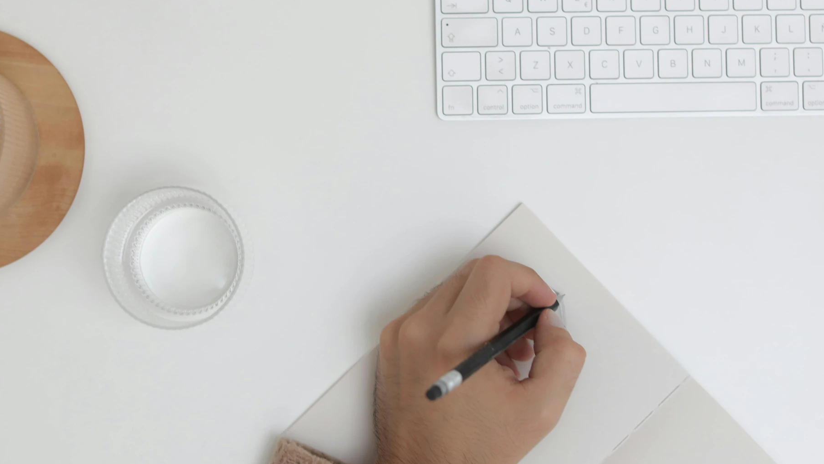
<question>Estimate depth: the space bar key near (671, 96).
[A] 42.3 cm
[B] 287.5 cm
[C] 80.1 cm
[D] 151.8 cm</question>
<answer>A</answer>
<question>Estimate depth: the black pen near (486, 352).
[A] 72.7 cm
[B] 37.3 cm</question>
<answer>B</answer>
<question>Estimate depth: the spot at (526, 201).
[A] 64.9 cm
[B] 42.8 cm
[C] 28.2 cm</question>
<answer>B</answer>
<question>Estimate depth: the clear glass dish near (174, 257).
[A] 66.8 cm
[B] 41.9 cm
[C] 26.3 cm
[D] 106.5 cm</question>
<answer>B</answer>
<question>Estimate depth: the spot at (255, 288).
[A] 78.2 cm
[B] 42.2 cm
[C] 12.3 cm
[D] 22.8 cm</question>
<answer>B</answer>
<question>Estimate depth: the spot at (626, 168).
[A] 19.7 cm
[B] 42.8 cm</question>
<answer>B</answer>
